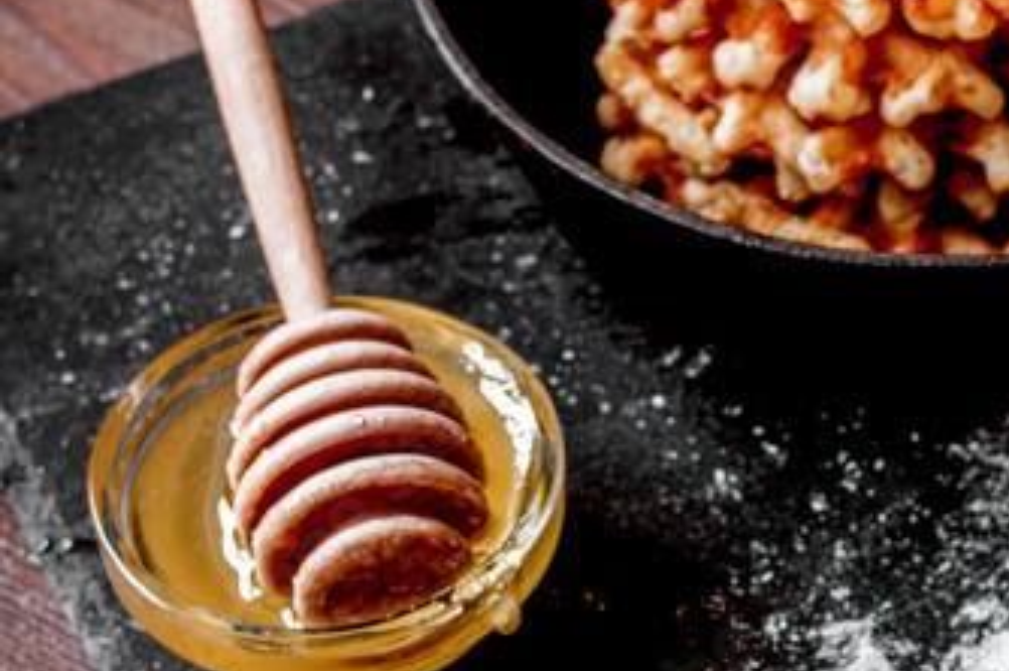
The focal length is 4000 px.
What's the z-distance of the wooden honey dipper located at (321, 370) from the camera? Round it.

Approximately 53 cm.

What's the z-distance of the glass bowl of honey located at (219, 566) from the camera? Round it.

Approximately 54 cm.

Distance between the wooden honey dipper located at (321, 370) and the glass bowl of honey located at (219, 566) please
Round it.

Approximately 3 cm.

